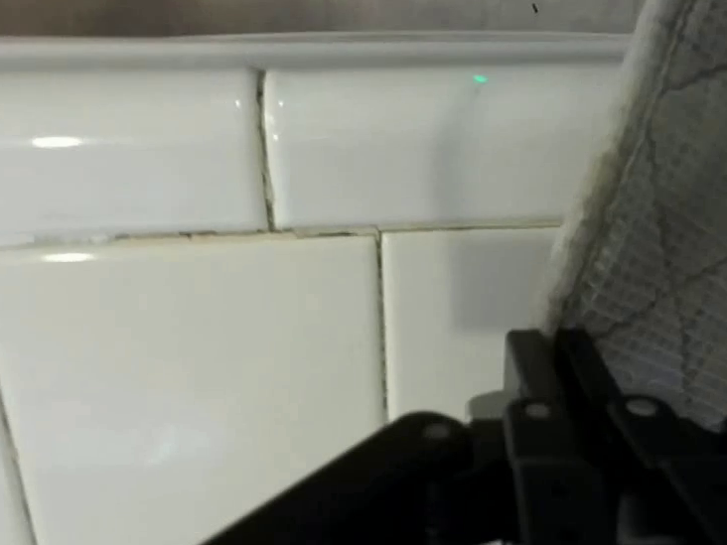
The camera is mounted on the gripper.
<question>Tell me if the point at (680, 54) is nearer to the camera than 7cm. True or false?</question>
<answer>false</answer>
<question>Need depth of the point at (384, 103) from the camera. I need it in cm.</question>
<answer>19.9cm</answer>
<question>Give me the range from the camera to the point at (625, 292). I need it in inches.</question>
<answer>6.3in</answer>
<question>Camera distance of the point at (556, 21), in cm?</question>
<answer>114.0cm</answer>
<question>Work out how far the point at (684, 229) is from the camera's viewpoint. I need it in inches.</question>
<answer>6.2in</answer>
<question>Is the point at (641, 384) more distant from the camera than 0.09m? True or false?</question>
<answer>true</answer>
